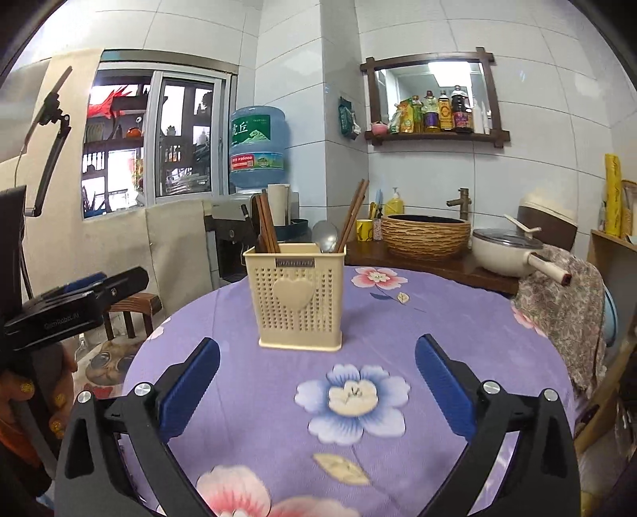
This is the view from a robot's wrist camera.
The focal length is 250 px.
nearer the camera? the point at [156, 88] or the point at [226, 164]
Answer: the point at [156, 88]
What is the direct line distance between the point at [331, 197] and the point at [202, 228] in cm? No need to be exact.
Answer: 63 cm
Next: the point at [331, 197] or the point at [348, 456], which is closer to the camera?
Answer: the point at [348, 456]
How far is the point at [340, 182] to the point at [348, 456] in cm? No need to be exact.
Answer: 109 cm
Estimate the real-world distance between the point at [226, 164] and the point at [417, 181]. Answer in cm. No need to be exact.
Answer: 101 cm
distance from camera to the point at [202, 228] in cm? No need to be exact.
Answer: 109 cm
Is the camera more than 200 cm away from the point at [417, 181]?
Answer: no
